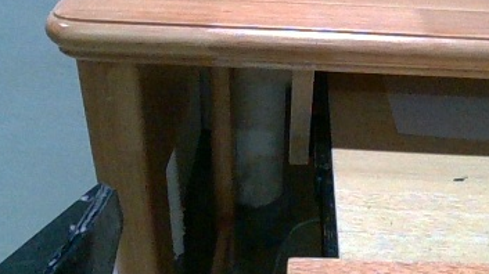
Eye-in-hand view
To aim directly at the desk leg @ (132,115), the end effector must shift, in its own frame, down.
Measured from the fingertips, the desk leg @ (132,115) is 28.4cm away.
